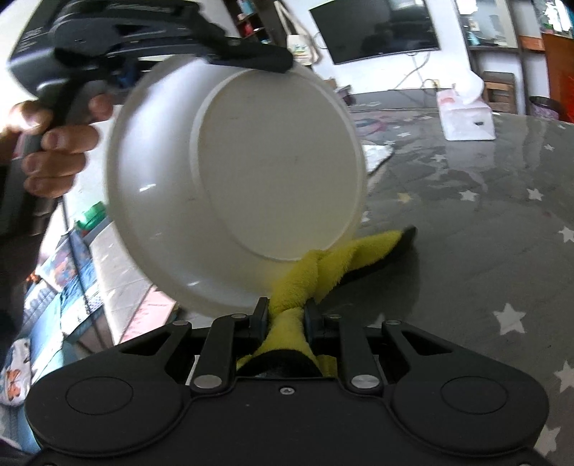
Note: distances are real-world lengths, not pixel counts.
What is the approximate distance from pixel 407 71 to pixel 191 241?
8.218 feet

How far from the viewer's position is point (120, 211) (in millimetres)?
146

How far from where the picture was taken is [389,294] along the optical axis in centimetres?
21.0

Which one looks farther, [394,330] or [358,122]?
[358,122]

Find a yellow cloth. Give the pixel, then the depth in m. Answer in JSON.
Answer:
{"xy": [323, 265], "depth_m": 0.156}

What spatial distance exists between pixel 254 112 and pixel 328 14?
2.582 meters

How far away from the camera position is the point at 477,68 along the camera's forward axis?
1235mm

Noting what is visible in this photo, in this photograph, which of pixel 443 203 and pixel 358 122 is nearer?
pixel 443 203

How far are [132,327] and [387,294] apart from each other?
30.2 cm

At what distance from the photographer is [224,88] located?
0.470ft

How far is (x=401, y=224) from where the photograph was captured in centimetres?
26.7

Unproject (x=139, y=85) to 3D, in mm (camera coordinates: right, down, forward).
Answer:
(-96, -98, 133)

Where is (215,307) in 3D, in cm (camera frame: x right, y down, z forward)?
(-4.9, 4.7, 17.3)

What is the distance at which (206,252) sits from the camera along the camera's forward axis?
15.7cm

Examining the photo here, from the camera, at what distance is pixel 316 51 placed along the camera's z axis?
86.76 inches

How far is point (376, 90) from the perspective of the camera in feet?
7.259

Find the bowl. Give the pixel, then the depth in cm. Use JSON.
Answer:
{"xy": [251, 172], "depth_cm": 16.1}

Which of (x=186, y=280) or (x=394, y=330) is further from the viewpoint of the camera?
(x=186, y=280)

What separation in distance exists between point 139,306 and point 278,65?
33.2cm
